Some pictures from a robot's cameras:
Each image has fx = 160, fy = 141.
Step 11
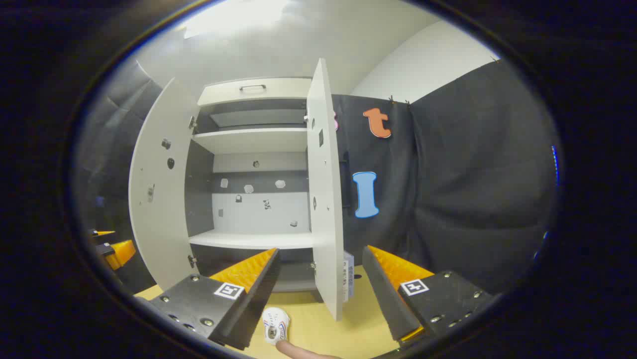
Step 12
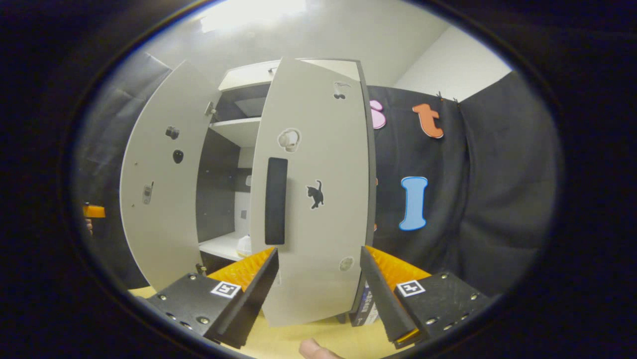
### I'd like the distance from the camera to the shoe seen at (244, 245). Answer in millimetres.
It's about 380 mm away.

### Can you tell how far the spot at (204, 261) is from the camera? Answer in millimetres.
I'd say 381 mm.

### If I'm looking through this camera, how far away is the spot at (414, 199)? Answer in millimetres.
731 mm, roughly.

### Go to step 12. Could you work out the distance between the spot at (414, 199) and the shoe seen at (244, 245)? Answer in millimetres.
approx 799 mm

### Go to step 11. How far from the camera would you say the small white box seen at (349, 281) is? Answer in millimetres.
I'd say 524 mm.

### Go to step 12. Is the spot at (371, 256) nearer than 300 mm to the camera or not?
yep

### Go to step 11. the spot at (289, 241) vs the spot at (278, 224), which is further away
The spot at (278, 224) is more distant.

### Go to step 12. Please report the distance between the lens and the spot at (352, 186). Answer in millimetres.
It's roughly 354 mm from the lens.

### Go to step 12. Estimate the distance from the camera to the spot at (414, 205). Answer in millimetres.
It's 728 mm away.

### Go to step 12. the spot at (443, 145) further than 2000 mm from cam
nope

